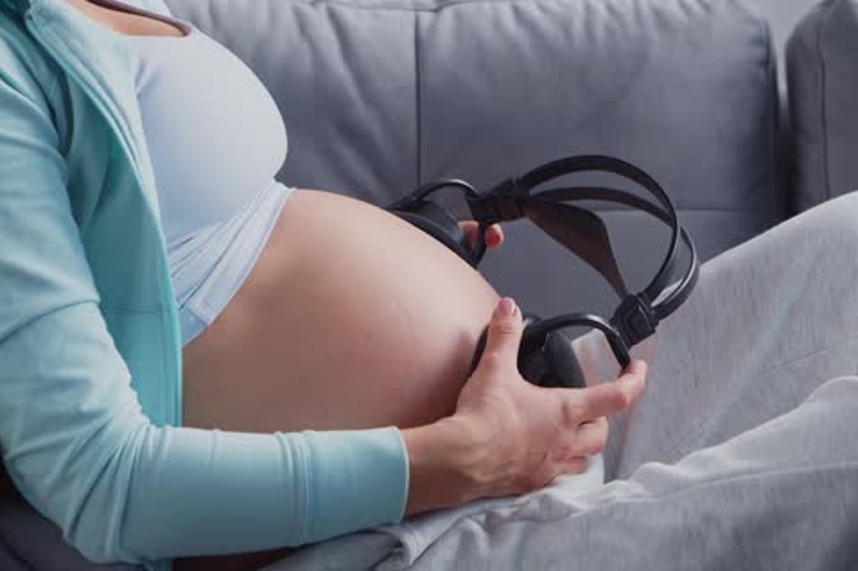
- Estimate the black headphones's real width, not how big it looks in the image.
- 19 centimeters.
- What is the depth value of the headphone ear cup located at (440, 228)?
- 142 centimeters.
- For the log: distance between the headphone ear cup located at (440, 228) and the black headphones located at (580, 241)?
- 11 centimeters.
